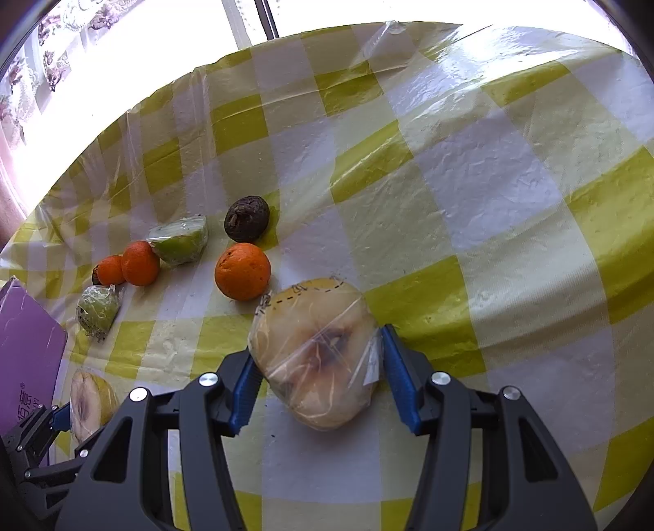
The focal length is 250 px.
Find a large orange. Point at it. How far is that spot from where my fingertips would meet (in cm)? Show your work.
Where the fingertips would meet: at (328, 338), depth ≈ 12.9 cm
Large orange: at (241, 273), depth ≈ 15.1 cm
Forward = object depth - fingertip depth = 15.1 - 12.9 = 2.2 cm
Right of the fingertips ≈ -5.3 cm
Down from the fingertips ≈ -3.3 cm
Total distance = √(forward² + right² + down²) = √(2.2² + (-5.3)² + (-3.3)²) = 6.6 cm
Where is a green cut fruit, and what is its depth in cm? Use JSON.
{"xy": [178, 242], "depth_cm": 18.7}
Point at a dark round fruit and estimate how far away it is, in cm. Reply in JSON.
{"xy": [248, 216], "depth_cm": 19.3}
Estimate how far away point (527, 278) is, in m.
0.070
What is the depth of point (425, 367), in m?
0.082
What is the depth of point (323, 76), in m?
0.199
